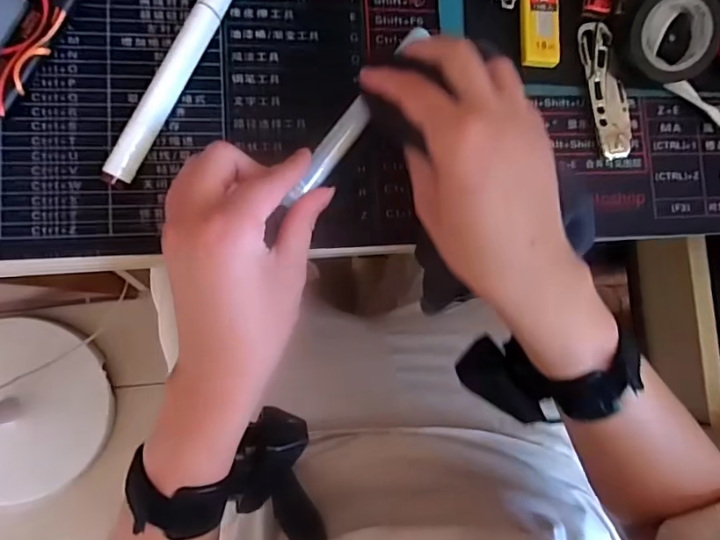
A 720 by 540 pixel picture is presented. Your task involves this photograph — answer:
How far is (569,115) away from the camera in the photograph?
0.321 metres

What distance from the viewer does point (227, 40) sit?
304 mm

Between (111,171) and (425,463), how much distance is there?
1.089 feet

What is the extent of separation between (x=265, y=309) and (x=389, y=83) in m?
0.139

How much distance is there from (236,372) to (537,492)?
30.2 cm

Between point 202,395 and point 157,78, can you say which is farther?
point 157,78

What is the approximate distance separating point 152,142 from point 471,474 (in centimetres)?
35.4

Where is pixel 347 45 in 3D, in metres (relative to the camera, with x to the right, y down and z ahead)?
(-0.007, -0.140, 0.312)

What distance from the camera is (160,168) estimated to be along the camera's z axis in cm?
29.4

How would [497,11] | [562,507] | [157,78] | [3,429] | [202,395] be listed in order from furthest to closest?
1. [3,429]
2. [562,507]
3. [497,11]
4. [157,78]
5. [202,395]

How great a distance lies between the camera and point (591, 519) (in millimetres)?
409

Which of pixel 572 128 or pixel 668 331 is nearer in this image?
pixel 572 128

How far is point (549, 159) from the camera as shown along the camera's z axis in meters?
0.268

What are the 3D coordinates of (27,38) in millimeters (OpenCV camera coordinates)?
(-180, -126, 281)

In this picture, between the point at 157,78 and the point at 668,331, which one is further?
the point at 668,331

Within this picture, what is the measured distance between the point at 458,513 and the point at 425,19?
14.36 inches

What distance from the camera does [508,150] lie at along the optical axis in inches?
9.67

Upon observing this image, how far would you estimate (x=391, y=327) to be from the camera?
1.619 feet

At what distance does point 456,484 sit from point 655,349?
0.708 ft

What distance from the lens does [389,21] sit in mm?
316

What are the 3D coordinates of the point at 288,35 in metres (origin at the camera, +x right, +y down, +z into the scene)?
(-0.043, -0.144, 0.309)

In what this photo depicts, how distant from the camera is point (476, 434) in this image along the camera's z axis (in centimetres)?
45.4

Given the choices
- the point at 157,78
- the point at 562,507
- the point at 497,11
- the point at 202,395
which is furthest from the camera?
the point at 562,507
